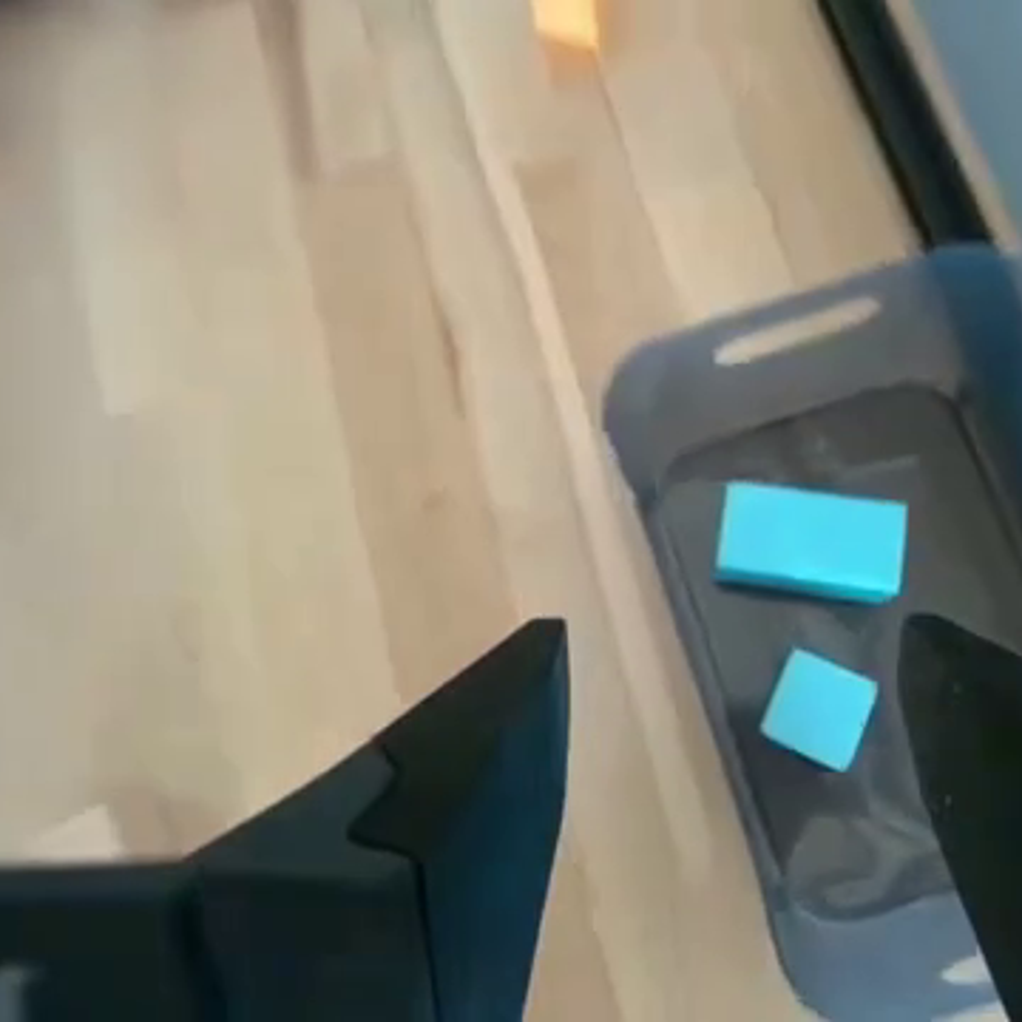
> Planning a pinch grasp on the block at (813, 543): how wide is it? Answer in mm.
34
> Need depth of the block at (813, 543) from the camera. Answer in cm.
30.4
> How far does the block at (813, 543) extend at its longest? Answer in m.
0.060
